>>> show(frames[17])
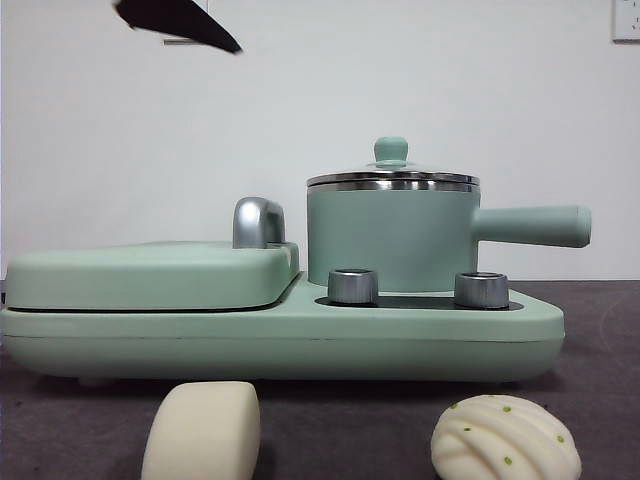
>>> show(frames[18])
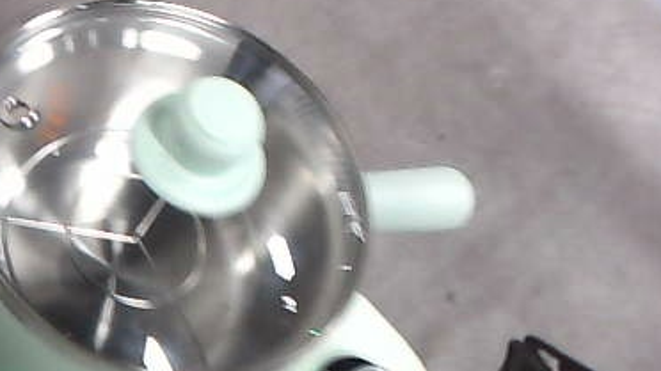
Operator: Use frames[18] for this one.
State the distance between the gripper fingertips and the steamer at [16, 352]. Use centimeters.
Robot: 16.8
